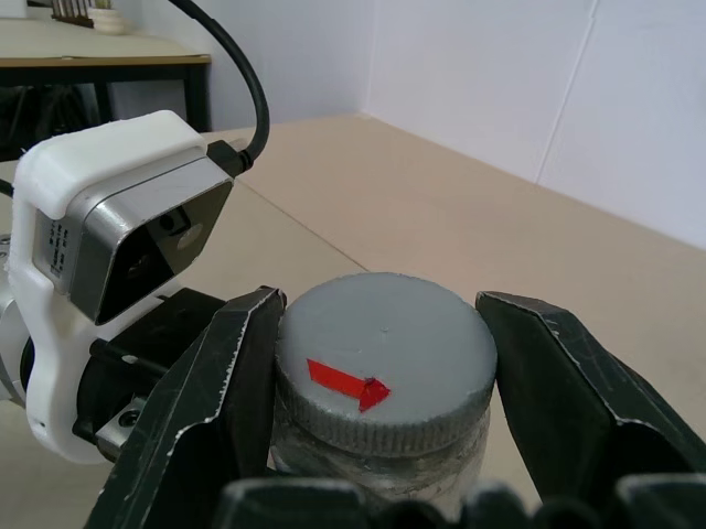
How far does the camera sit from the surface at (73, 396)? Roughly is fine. 13 cm
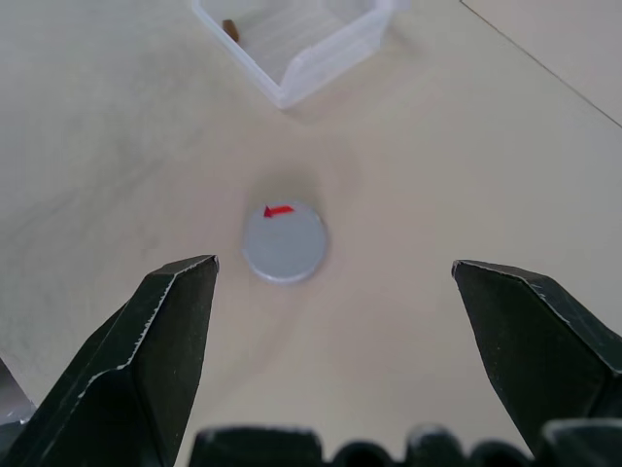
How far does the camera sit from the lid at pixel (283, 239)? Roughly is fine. 23 cm
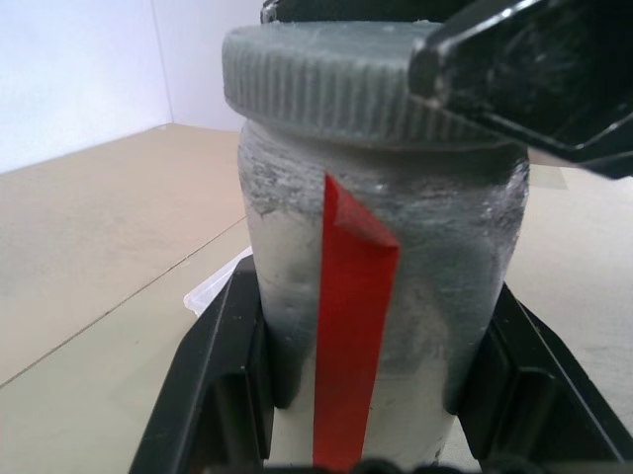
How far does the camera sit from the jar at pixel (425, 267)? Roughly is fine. 5 cm
